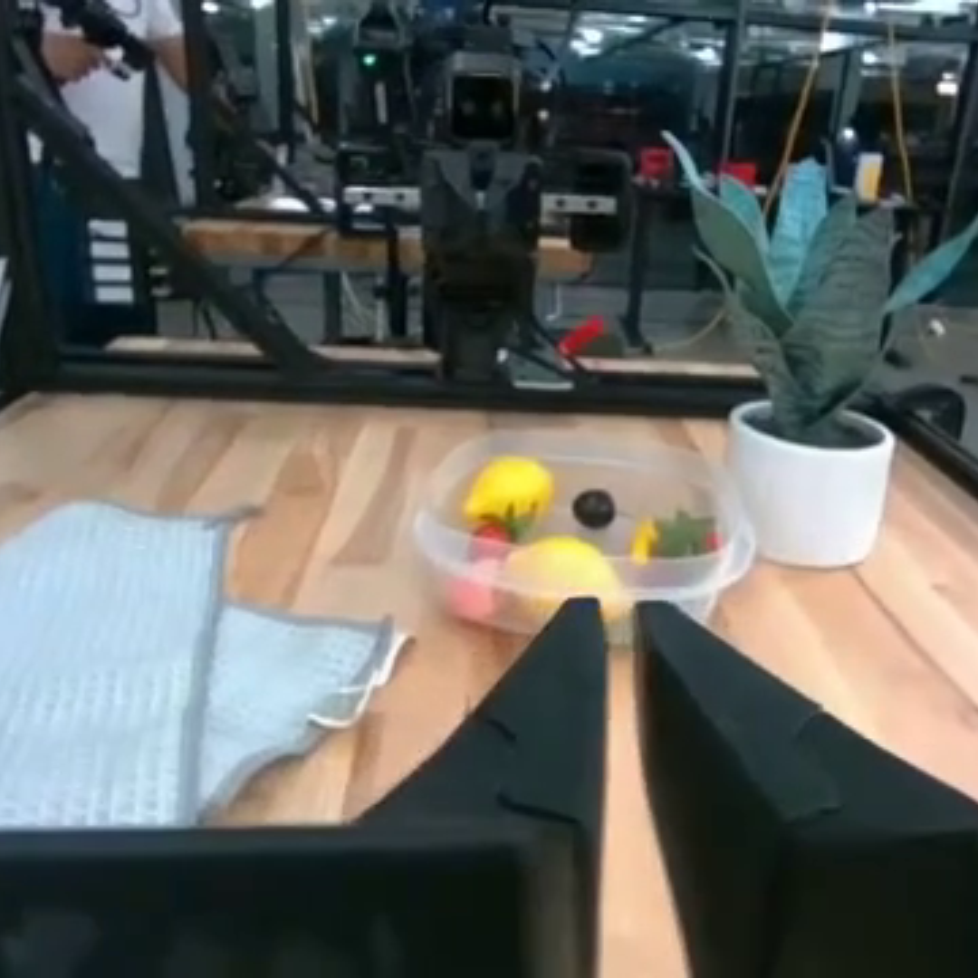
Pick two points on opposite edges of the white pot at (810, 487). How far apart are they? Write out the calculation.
Real size ≈ 8.5 cm
Edges: (735, 479), (884, 497)
Size in pixels = sqrt((884 - 735)^2 + (497 - 479)^2) = 150 px
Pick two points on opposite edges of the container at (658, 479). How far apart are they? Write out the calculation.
Real size ≈ 17.1 cm
Edges: (414, 522), (755, 552)
Size in pixels = sqrt((755 - 414)^2 + (552 - 522)^2) = 342 px
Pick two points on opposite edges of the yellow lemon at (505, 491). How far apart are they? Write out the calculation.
Real size ≈ 4.6 cm
Edges: (471, 491), (552, 491)
Size in pixels = 552 - 471 = 81 px
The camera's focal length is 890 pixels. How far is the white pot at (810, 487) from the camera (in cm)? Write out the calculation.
Depth = focal length * real size / size in pixels = 890 * 8.5 / 150 = 50.4 cm
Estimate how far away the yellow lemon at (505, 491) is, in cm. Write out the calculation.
Depth = focal length * real size / size in pixels = 890 * 4.6 / 81 = 50.5 cm
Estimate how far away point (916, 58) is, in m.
4.15
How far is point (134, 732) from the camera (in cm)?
33.0
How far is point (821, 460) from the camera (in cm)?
48.9
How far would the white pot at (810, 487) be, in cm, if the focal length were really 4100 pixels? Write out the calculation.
Depth = focal length * real size / size in pixels = 4100 * 8.5 / 150 = 232.3 cm
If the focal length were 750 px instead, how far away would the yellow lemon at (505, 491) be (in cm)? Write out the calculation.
Depth = focal length * real size / size in pixels = 750 * 4.6 / 81 = 42.6 cm
